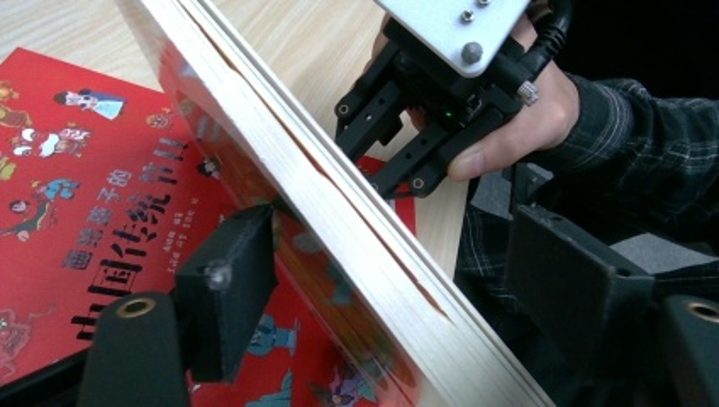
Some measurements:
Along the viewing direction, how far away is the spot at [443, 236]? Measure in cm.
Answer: 26.7 centimeters
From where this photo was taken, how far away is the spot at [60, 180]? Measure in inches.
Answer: 6.8 inches
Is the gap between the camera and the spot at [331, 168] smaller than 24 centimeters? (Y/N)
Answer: Y
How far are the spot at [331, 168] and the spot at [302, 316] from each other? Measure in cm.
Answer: 11.0 centimeters
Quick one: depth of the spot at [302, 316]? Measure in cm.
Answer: 18.6 centimeters
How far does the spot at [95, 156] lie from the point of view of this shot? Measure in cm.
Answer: 18.6 centimeters
